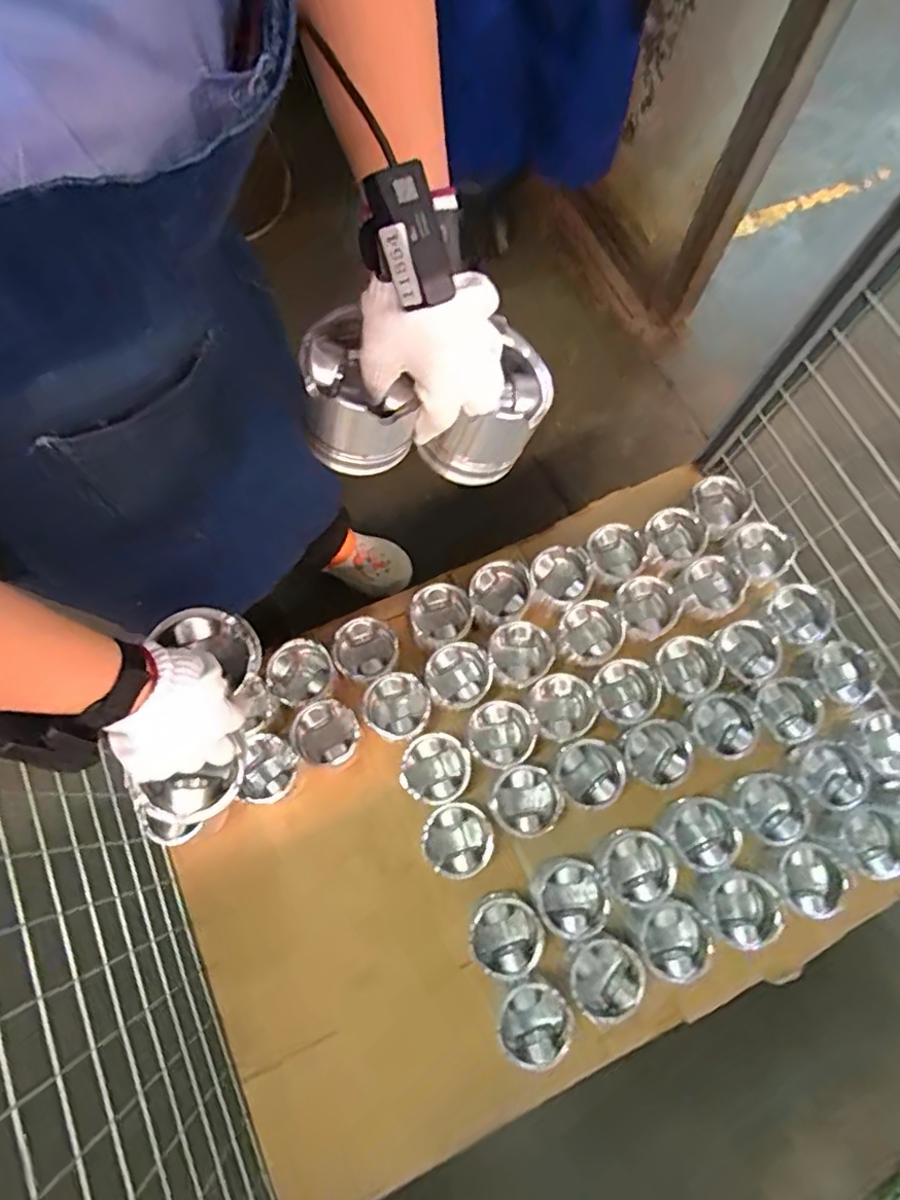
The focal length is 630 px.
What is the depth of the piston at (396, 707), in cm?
89.9
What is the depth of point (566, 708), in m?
0.856
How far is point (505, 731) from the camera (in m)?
0.852
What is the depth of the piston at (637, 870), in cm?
83.4
